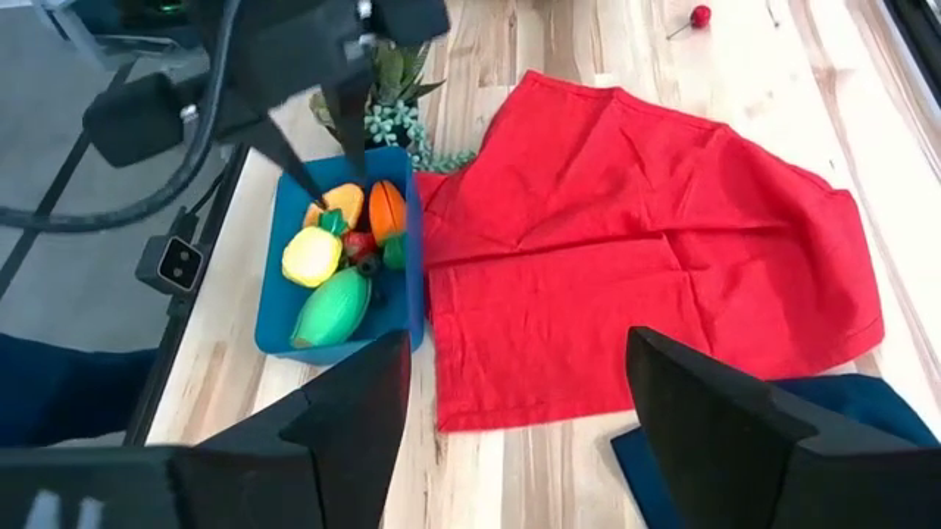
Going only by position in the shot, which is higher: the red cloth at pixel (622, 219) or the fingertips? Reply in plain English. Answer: The red cloth at pixel (622, 219) is higher in the shot.
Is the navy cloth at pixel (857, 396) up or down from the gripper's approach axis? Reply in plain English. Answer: Move the gripper down.
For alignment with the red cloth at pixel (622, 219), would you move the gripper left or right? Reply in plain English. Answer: From what I can see, right.
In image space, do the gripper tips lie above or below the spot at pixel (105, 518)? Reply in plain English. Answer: In the camera image, the gripper tips are above the spot at pixel (105, 518).
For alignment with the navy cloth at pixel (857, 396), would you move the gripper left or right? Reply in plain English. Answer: From what I can see, right.
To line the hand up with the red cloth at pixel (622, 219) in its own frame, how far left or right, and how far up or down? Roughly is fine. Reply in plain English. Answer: Shift 117 mm right and 57 mm down.
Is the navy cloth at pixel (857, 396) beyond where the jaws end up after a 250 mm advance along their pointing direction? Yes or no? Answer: No.
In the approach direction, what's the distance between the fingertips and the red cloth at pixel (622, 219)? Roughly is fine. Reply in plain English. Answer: Approximately 320 mm.
